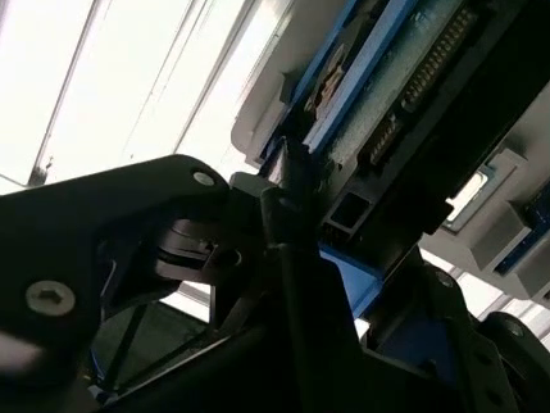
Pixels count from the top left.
Would you say the spot at <304, 370> is behind the spot at <48, 116>, depth-wise, from the camera's view? (Y/N)
Answer:
N
Would you say the spot at <91, 39> is behind the spot at <445, 69>, depth-wise, from the camera's view? (Y/N)
Answer:
Y
Tell me how far into the scene the spot at <403, 343> sits, measured from the camera. Report lengths in inches.
Answer:
4.4
